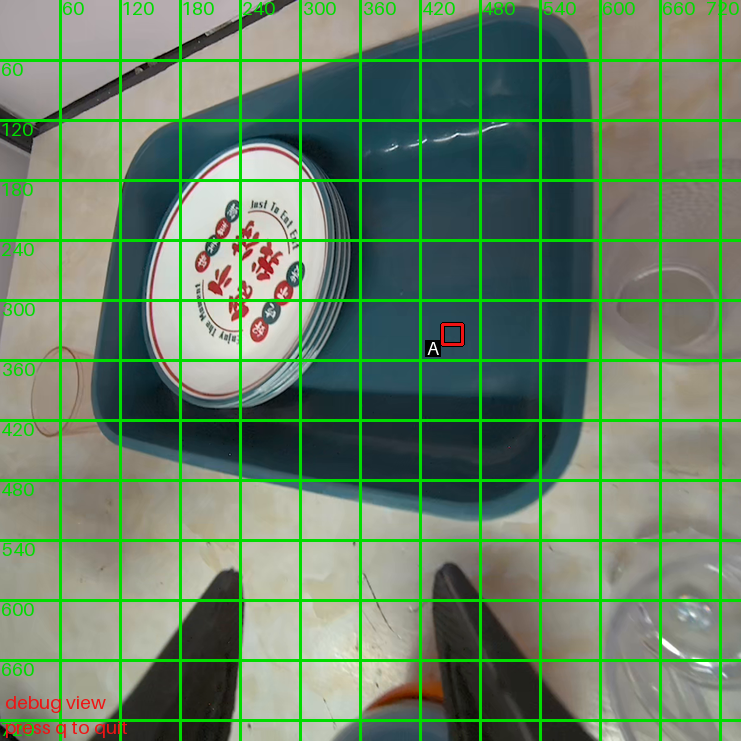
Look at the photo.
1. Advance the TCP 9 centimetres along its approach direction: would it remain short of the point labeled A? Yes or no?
yes
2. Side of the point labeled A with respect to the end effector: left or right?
right
